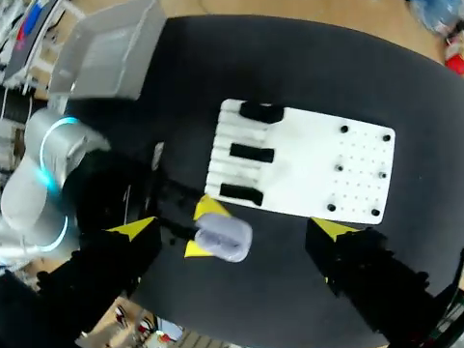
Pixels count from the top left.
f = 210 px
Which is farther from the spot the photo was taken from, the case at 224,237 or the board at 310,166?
In terms of distance to the camera, between the case at 224,237 and the board at 310,166 the larger belongs to the board.
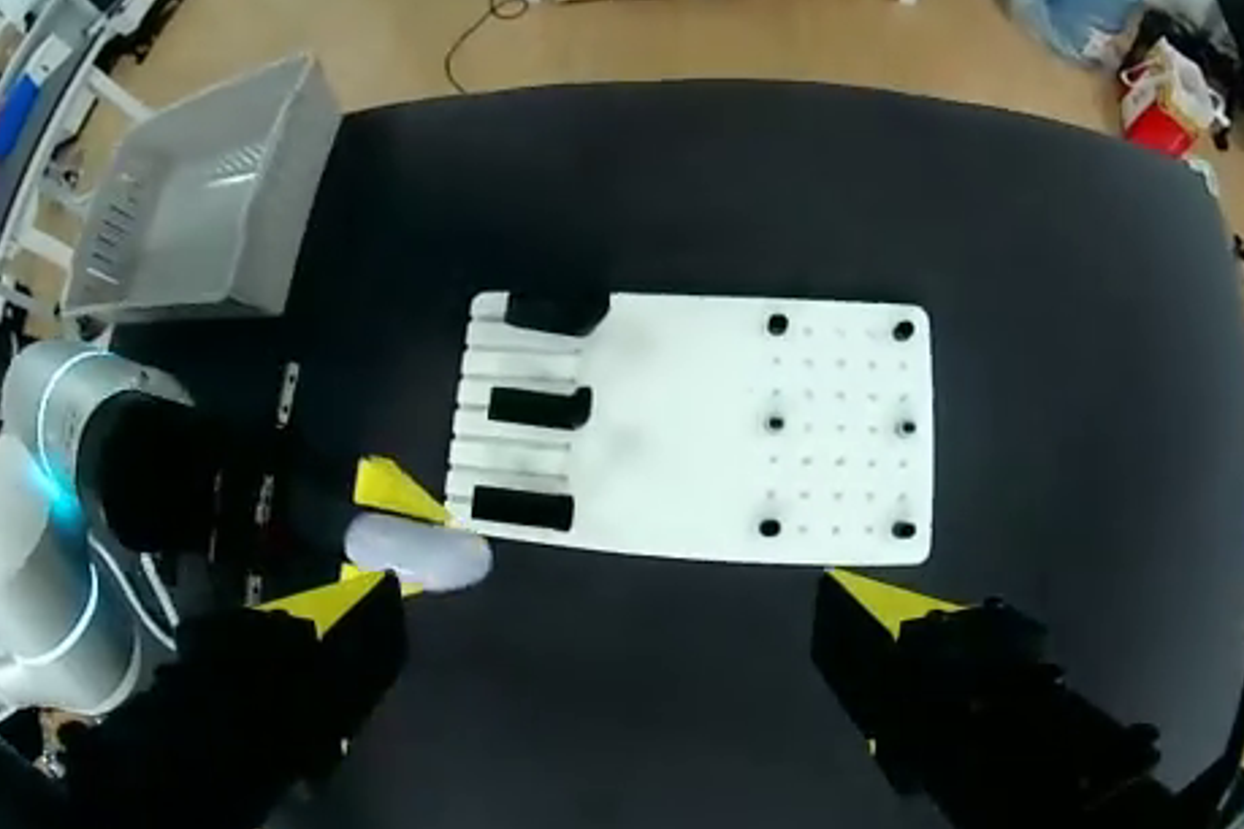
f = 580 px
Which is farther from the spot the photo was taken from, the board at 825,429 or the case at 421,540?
In terms of distance to the camera, between the board at 825,429 and the case at 421,540 the larger belongs to the board.
